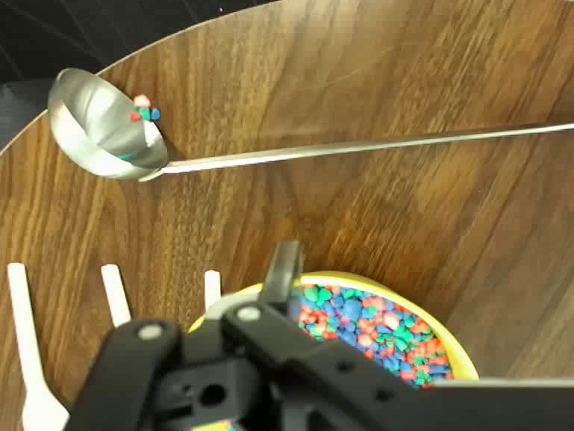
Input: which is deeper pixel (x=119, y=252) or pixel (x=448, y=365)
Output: Pixel (x=119, y=252)
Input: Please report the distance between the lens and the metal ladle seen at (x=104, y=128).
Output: 299 millimeters
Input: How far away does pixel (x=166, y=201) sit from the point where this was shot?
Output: 344 millimeters
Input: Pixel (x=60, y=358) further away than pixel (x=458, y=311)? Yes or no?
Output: Yes
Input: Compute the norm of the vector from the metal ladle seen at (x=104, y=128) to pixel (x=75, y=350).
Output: 179 millimeters
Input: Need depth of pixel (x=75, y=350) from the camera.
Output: 399 millimeters
